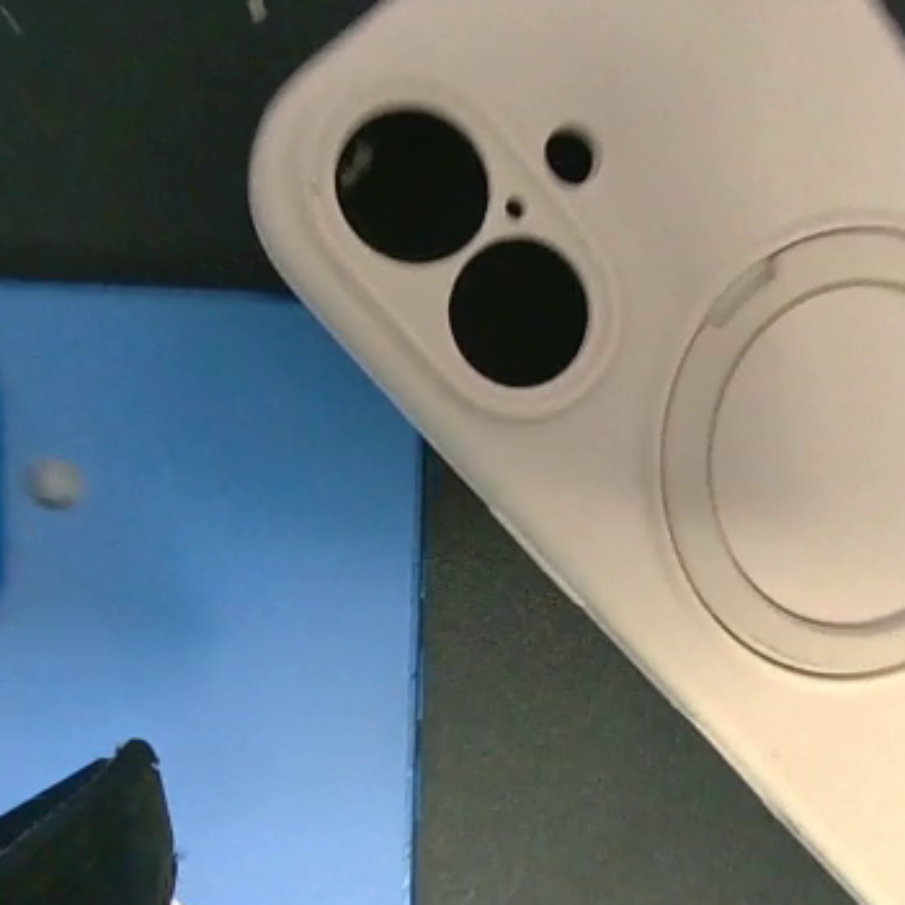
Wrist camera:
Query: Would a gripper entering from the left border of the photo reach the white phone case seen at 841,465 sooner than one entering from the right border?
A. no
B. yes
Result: A
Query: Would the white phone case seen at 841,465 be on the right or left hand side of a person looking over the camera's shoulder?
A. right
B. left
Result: A
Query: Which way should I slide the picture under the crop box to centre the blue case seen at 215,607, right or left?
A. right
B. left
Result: A
